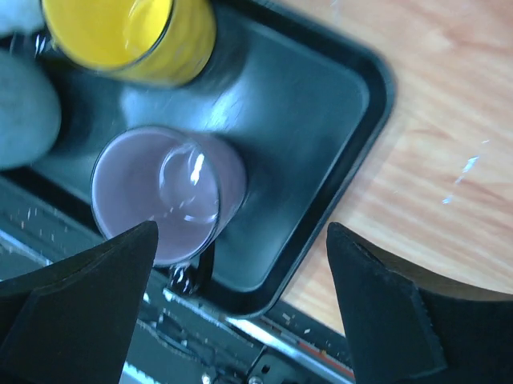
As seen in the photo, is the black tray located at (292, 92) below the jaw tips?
No.

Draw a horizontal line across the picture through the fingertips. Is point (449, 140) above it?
Yes.

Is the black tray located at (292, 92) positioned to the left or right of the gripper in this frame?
Right.

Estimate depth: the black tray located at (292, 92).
24.9 cm.

